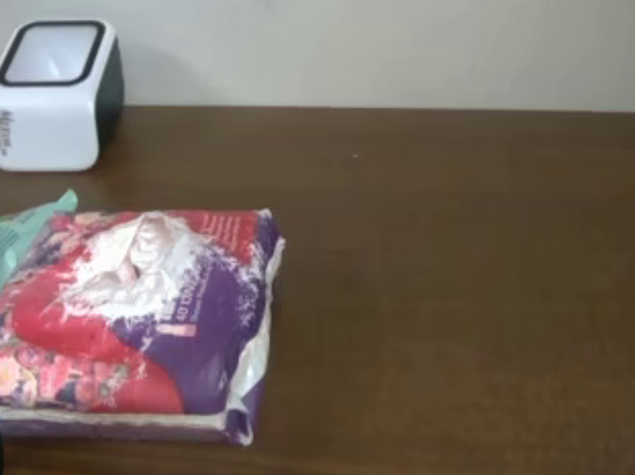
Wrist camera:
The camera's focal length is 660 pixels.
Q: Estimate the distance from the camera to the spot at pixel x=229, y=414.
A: 28.6 centimetres.
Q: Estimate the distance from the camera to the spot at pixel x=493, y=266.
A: 41.4 centimetres.
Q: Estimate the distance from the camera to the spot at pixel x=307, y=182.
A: 50.5 centimetres.
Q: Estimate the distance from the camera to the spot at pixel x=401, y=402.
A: 32.4 centimetres.
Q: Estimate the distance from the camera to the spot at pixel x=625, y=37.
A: 57.8 centimetres.
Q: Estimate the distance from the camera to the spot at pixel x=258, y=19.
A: 58.8 centimetres.
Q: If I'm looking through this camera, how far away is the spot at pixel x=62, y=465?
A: 29.8 centimetres.
